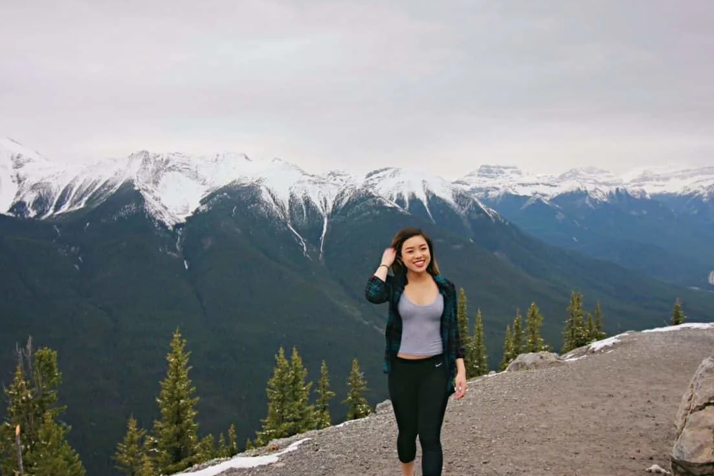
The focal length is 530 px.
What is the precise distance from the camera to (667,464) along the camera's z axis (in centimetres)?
964

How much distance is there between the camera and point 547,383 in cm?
1844

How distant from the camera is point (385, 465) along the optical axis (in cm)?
1073

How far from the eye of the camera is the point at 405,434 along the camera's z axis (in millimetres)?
7357

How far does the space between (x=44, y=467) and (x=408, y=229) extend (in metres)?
32.6

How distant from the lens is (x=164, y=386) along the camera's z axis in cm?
3460

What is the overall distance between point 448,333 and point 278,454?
7178 mm

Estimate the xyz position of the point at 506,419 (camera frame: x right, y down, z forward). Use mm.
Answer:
(3926, 4802, 13823)

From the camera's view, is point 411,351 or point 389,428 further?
point 389,428

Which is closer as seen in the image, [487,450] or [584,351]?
[487,450]

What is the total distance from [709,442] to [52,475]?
34.0 metres

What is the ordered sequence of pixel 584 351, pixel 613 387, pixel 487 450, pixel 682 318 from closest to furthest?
pixel 487 450 → pixel 613 387 → pixel 584 351 → pixel 682 318

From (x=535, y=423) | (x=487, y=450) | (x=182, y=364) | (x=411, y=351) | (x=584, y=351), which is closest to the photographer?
(x=411, y=351)

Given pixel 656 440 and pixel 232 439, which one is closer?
pixel 656 440

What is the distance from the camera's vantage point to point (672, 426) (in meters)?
12.3

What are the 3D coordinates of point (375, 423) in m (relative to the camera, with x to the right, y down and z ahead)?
(0.52, 5.35, 15.06)

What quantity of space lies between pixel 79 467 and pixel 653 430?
40.0m

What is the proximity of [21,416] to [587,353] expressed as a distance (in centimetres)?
3392

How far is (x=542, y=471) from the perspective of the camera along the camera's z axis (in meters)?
9.80

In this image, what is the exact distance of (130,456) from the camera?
43.0 m

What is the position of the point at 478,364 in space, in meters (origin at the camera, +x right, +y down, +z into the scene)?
(14.02, 14.73, 60.79)

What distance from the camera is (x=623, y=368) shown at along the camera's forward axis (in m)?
20.2

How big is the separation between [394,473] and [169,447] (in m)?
27.9
